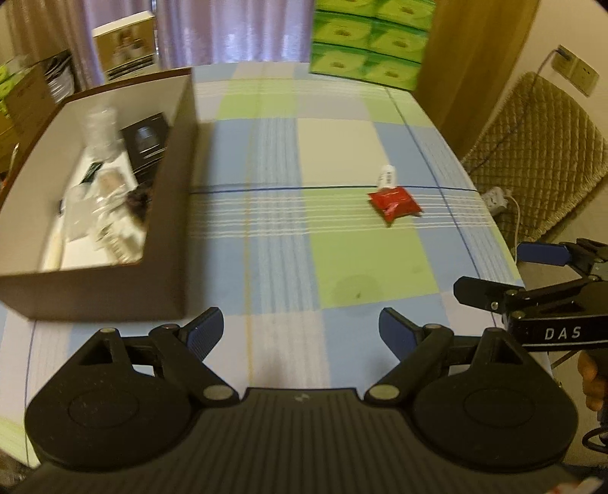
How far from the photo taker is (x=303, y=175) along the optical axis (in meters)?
0.397

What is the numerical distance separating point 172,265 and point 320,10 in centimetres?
59.3

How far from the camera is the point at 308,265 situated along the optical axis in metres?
0.319

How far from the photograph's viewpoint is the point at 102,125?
1.121 ft

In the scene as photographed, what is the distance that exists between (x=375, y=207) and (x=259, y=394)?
34.7 centimetres

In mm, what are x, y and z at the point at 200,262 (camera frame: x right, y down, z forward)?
(-115, 22, 306)

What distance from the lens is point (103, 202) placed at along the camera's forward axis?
0.333 m

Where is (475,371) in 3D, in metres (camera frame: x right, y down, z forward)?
(0.044, 0.033, 0.057)

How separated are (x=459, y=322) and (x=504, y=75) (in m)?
0.924

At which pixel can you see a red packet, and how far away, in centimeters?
(395, 204), 35.4 centimeters

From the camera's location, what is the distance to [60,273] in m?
0.156

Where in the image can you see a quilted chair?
[540,160]

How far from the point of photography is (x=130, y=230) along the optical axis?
316 millimetres

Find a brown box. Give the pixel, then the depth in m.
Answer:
(114,289), 0.188 m

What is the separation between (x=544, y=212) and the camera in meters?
0.570

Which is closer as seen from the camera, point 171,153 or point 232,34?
point 171,153

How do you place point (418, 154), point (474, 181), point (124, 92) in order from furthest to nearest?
point (474, 181) > point (418, 154) > point (124, 92)

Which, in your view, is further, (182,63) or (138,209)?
(182,63)

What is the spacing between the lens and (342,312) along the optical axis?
29.0 cm

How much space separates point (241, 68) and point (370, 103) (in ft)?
1.062

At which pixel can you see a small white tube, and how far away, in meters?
[386,177], 0.378 meters
